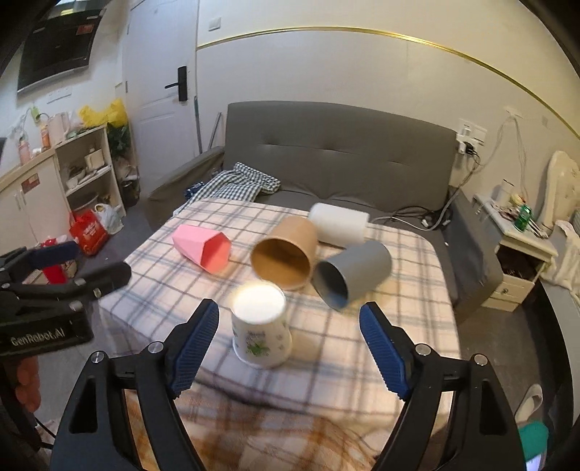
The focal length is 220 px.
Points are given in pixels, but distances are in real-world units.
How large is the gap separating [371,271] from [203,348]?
0.236 m

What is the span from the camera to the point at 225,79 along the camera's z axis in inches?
38.83

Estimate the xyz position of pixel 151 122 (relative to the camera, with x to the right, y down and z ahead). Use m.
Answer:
(-1.069, -0.934, 1.298)

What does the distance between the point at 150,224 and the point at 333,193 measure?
33.28 inches

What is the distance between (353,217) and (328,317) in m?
0.172

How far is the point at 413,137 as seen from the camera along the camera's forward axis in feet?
2.532

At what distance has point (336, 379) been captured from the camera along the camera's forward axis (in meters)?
0.210

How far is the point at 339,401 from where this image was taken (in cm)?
18.7

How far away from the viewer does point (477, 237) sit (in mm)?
560

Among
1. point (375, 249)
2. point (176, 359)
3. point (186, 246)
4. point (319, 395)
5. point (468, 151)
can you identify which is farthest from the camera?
point (468, 151)

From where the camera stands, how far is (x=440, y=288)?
318 millimetres

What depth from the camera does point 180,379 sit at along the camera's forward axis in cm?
6.3

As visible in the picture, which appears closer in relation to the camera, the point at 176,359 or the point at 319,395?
the point at 176,359

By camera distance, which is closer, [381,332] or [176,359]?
[176,359]

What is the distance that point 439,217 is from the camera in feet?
2.745

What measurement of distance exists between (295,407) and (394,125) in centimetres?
99.8

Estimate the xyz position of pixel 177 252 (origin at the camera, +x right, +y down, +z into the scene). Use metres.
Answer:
(-0.208, 0.017, 0.377)
